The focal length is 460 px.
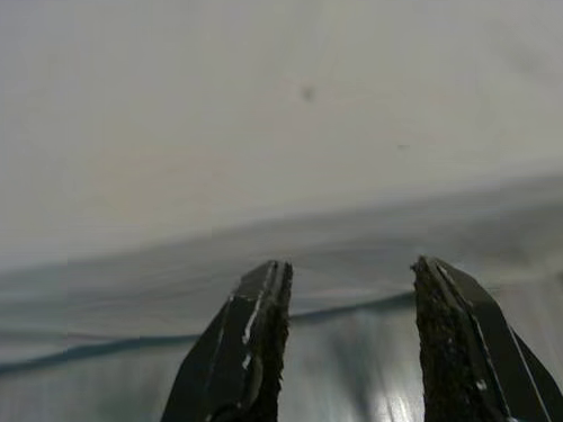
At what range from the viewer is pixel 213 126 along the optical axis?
37.3 cm

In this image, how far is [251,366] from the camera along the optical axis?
0.075 metres

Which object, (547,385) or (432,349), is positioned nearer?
(547,385)

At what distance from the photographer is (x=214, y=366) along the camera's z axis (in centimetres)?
7.4

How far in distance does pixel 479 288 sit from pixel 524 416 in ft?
0.086

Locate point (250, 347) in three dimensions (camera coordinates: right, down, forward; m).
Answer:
(-0.005, 0.023, 0.078)

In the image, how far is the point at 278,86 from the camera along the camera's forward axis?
0.391 m

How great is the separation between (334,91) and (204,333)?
13.18 inches

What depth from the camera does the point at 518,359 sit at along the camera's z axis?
0.073 meters

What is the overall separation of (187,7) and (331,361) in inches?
21.27

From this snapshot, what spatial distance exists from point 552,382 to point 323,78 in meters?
0.353

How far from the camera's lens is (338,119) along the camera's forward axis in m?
0.378

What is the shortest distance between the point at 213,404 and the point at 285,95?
0.342 meters

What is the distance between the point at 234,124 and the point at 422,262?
28.6cm

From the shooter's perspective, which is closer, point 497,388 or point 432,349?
point 497,388

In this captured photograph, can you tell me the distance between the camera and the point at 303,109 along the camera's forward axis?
38.1 cm

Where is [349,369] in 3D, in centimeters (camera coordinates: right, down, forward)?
(10.5, 24.4, 71.3)

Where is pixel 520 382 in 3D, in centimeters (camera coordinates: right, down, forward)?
(3.6, 2.6, 7.0)

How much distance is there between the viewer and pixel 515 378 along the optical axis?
7.0 cm

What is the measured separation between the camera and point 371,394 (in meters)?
0.701
